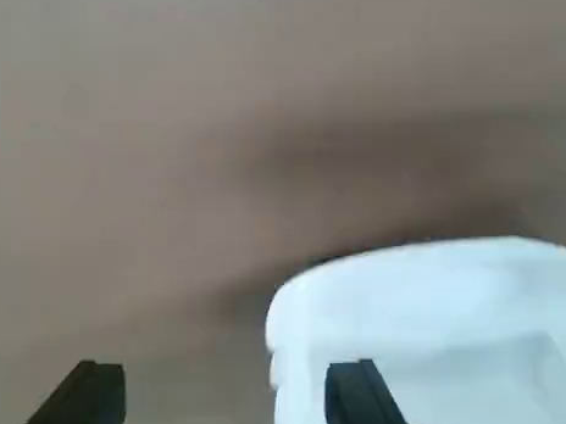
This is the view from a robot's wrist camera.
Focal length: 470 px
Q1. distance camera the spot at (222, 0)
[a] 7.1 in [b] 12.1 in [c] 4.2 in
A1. a

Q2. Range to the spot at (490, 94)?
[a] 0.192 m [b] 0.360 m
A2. a

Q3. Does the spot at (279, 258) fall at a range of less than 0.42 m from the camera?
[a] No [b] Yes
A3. b

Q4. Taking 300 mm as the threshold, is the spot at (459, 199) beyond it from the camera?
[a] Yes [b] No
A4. b

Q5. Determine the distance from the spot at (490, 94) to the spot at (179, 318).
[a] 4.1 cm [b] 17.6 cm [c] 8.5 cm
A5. b

